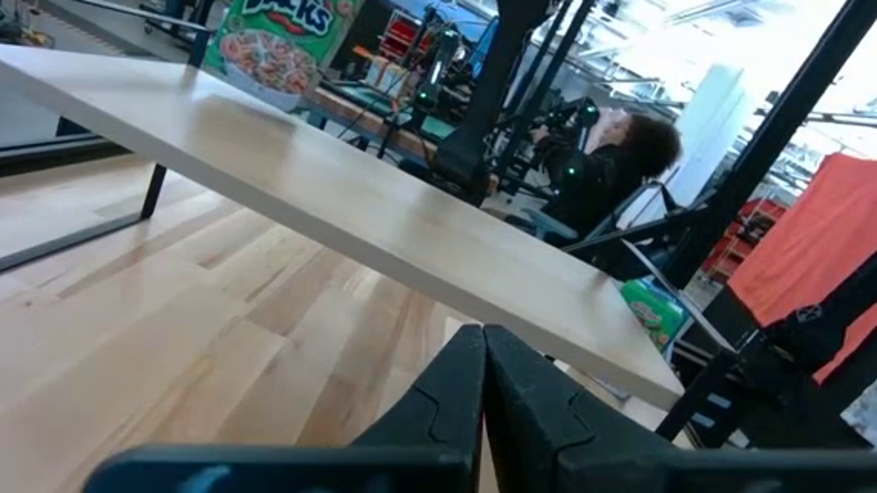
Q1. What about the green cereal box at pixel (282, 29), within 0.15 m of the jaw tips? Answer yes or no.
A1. no

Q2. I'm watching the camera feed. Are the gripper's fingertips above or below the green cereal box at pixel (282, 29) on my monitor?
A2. below

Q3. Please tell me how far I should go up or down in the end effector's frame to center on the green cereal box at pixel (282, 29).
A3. up 0.092 m

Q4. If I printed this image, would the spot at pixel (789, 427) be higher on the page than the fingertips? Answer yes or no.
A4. no

